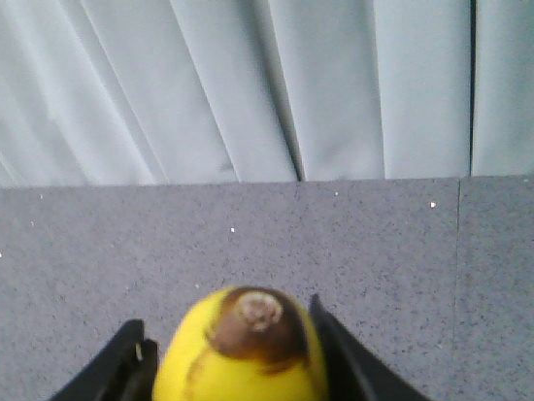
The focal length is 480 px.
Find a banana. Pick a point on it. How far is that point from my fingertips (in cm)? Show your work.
Where the fingertips would meet: pixel (232, 353), depth ≈ 11.7 cm
Banana: pixel (239, 392), depth ≈ 8.3 cm
Forward = object depth − fingertip depth = 8.3 − 11.7 = -3.4 cm
Right of the fingertips ≈ 0.0 cm
Down from the fingertips ≈ -0.2 cm
Total distance = √(forward² + right² + down²) = √((-3.4)² + 0.0² + (-0.2)²) = 3.4 cm
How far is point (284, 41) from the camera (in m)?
0.50
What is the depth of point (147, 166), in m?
0.71
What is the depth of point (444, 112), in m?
0.50
